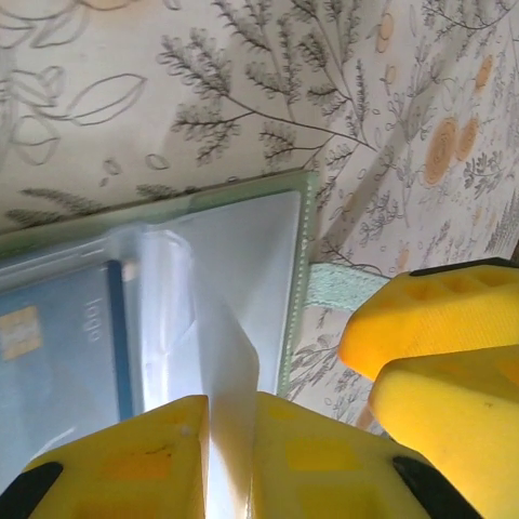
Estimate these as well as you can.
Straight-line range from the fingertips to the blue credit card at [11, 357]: 0.05 m.
